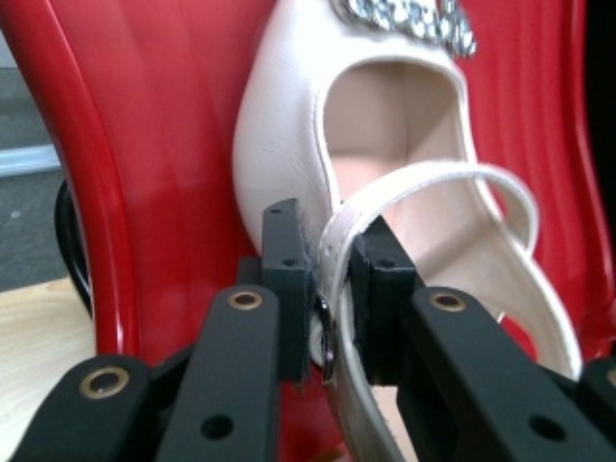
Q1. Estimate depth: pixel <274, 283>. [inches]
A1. 3.2

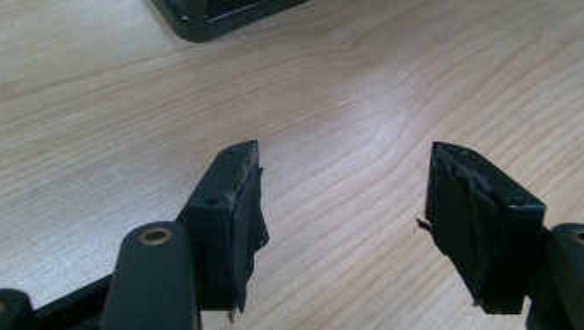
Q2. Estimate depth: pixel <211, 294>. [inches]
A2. 3.1

